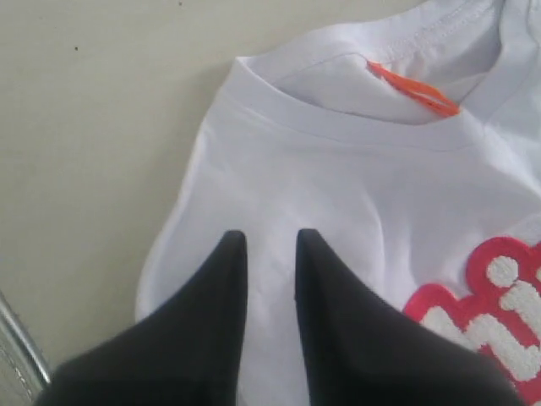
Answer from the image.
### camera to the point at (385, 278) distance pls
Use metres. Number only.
0.227

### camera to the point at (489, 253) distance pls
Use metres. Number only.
0.235

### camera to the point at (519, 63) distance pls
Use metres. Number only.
0.238

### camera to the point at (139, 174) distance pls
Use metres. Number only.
0.227

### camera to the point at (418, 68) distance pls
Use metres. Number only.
0.233

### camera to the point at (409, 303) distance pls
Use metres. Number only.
0.230

